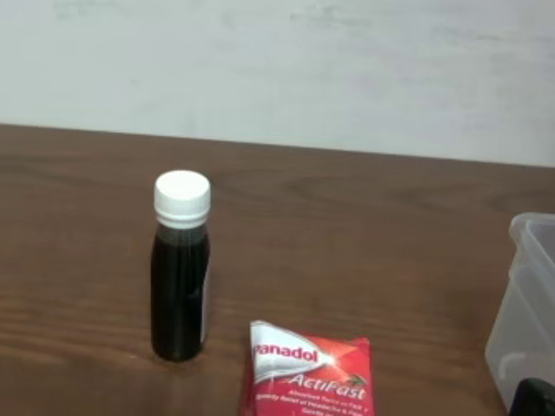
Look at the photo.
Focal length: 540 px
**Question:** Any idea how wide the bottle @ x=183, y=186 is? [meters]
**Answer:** Best guess: 0.031 meters.

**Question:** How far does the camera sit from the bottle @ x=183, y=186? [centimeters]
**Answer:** 28.1 centimeters or so.

